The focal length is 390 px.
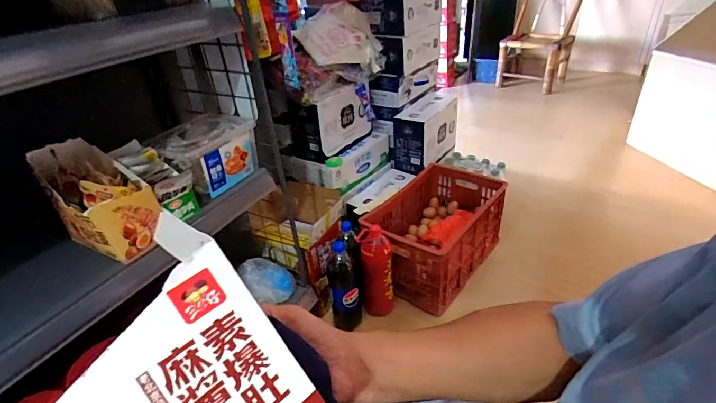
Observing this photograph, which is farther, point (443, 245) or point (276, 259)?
point (443, 245)

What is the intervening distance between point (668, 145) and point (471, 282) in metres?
0.990

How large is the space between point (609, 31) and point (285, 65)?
2073 mm

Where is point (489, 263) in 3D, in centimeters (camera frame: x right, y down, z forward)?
(44.3, 20.7, 132.5)

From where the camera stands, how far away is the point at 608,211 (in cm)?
145.6

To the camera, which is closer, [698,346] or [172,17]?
[698,346]

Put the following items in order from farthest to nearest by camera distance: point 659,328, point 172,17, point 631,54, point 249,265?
point 631,54 → point 249,265 → point 172,17 → point 659,328

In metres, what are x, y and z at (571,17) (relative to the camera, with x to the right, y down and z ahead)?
(1.104, -0.948, 2.037)

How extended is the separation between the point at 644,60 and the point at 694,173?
1.099 metres

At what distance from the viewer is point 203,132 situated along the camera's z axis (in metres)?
0.914

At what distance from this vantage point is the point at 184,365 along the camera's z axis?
0.751 ft

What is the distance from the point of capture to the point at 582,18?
202.2cm

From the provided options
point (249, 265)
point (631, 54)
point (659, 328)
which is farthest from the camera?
point (631, 54)

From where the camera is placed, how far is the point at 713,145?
1.340 m

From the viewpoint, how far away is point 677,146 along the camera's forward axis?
1468 mm

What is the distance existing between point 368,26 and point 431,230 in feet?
2.323

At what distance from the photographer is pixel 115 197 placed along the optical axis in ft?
2.094

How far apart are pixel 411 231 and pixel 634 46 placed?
183.4cm

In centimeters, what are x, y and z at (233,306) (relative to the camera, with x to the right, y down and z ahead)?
(-7.9, 6.7, 25.1)

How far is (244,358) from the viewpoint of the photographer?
0.243m

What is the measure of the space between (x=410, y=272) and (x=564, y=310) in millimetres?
856

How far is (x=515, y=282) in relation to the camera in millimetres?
1263
